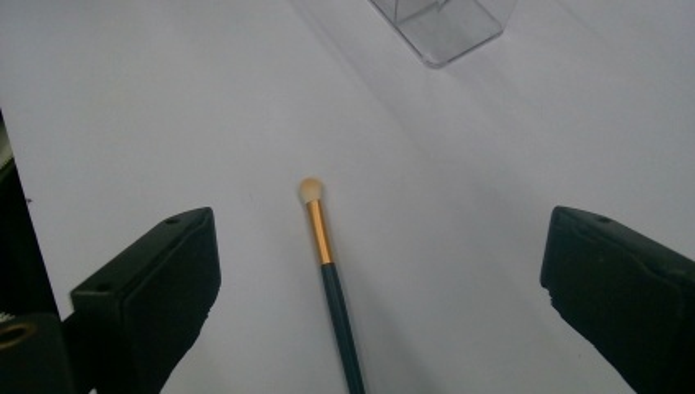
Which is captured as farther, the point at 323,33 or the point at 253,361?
the point at 323,33

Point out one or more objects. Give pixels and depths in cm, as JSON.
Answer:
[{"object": "loose brush", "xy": [330, 278], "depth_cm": 17.5}]

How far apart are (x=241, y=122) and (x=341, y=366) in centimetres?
14.7

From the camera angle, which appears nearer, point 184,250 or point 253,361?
point 184,250

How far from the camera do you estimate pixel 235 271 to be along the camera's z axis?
0.602 feet

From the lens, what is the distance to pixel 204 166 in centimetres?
20.6

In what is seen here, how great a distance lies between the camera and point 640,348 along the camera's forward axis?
0.214 ft

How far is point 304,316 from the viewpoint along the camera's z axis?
175 millimetres

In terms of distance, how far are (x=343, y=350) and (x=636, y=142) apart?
0.648ft

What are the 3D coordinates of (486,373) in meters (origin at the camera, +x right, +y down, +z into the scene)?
(0.064, 0.081, 0.163)

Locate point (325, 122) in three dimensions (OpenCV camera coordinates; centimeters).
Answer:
(-1.3, -4.4, 21.3)

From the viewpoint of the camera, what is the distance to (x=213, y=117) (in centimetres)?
21.7

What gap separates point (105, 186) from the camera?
8.01 inches

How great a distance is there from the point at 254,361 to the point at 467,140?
0.533 feet

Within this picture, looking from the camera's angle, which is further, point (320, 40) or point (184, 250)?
point (320, 40)

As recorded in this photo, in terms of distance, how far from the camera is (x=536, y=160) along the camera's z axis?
0.198 metres

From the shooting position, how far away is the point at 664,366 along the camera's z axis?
6.1cm

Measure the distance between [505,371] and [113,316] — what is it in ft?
0.542
